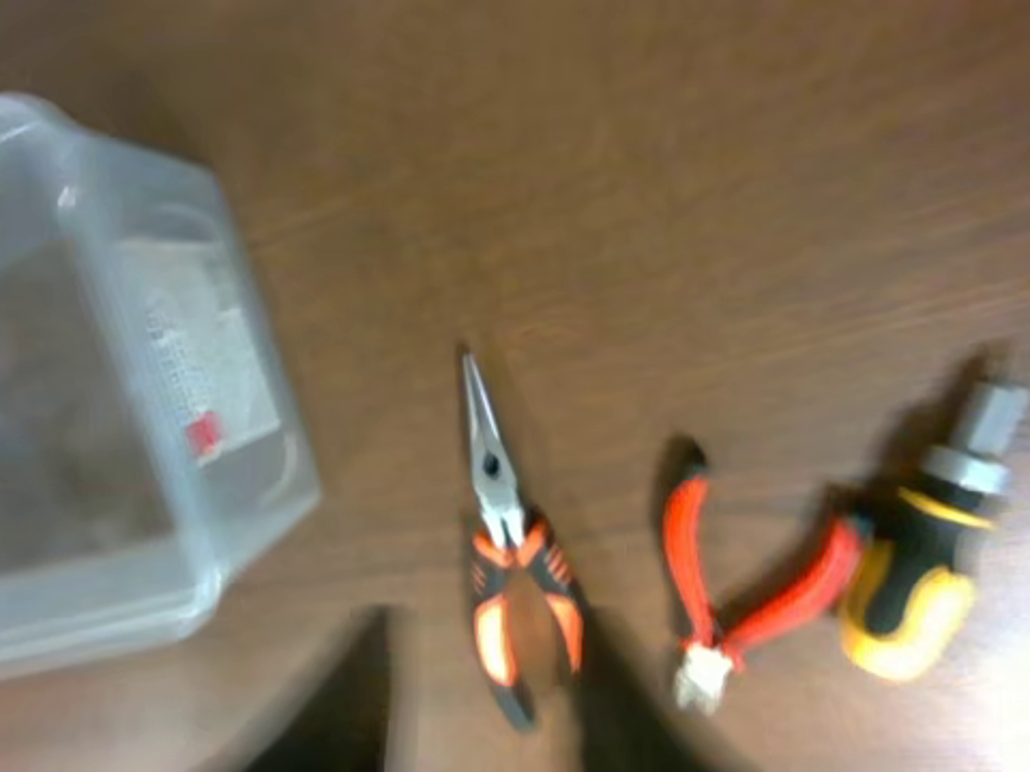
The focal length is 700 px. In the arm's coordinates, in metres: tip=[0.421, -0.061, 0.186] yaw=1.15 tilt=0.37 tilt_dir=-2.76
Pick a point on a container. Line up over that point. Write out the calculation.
Container: at (61, 468)
Where the gripper would land: (615, 392)
Error right in the picture ≈ -0.289 m
Error up in the picture ≈ -0.059 m
Picture right, in the arm's axes = (cos(yaw), sin(yaw)) = (cos(1.15), sin(1.15)) = (0.408, 0.913)
Picture up, in the arm's axes = (-sin(yaw), cos(yaw)) = (-0.913, 0.408)
Move = error right × picture right + error up × picture up = -0.289 × (0.408, 0.913) + (-0.059) × (-0.913, 0.408) = (-0.064, -0.288) m
New position = tip + move = (0.421, -0.061) + (-0.064, -0.288) = (0.357, -0.349) m
Length of the move = √((-0.064)² + (-0.288)²) = 0.295 m
Lined up already (within 0.02 m)? 0.295 ≥ 0.02, so no
